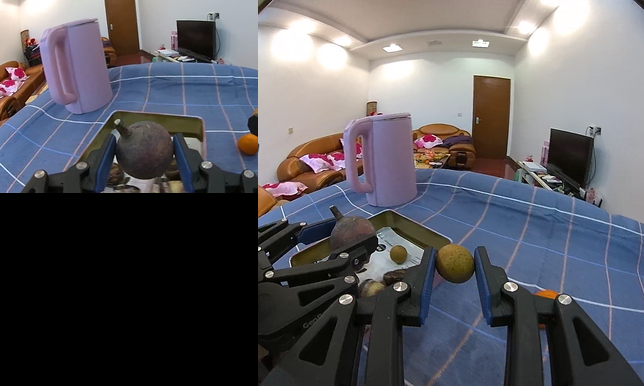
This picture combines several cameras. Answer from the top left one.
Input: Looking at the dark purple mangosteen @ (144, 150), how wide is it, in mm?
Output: 43mm.
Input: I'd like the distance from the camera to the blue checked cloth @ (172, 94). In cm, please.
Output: 36.2cm.
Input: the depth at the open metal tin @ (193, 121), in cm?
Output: 21.8cm.
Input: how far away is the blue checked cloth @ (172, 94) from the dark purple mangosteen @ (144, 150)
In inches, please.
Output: 10.9in.
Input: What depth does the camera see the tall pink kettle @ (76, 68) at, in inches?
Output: 11.2in.
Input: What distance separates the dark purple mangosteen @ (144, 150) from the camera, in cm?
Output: 9.7cm.
